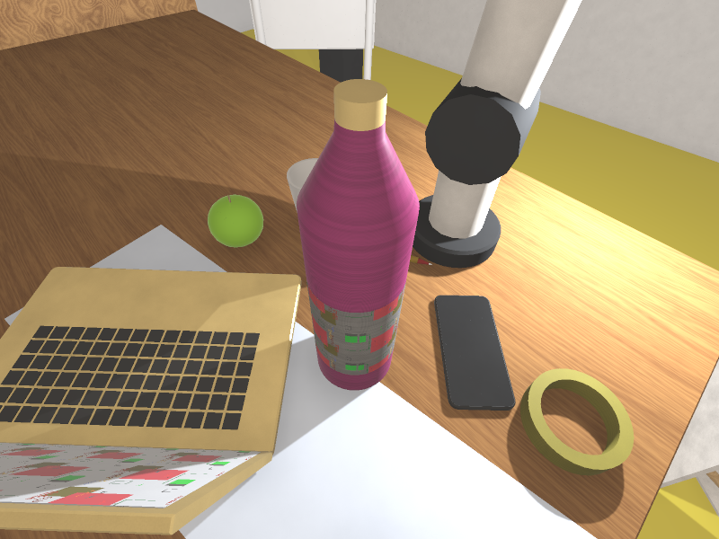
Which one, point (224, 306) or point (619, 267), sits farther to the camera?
point (619, 267)

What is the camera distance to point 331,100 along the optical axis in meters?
0.86

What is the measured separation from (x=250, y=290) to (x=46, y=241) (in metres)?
0.34

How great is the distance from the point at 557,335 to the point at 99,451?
50.2 centimetres

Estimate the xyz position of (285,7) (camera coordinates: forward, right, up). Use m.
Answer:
(1.251, -0.249, 0.879)

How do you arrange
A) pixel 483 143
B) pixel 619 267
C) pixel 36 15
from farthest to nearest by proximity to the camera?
pixel 36 15, pixel 619 267, pixel 483 143

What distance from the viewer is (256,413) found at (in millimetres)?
386

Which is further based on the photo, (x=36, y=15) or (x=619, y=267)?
(x=36, y=15)

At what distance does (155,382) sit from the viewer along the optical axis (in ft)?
1.33

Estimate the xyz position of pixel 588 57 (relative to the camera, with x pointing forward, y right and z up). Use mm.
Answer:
(2210, 1356, 1255)

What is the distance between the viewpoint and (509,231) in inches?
23.22

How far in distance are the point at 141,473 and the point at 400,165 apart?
26.2 centimetres

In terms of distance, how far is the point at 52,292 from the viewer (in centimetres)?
48.0

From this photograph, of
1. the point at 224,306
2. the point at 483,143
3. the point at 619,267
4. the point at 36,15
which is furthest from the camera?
the point at 36,15

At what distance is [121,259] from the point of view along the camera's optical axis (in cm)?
53.5

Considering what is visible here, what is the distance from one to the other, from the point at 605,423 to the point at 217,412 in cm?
40.9

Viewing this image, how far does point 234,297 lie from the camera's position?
0.48 m

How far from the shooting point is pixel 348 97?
7.96 inches

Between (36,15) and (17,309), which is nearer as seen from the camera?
(17,309)

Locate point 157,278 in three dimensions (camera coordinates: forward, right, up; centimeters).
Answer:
(49.9, -27.0, -1.1)

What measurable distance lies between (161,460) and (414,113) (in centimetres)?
243.4

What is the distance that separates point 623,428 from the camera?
1.221 ft

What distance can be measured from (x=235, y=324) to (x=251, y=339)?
1.22 inches
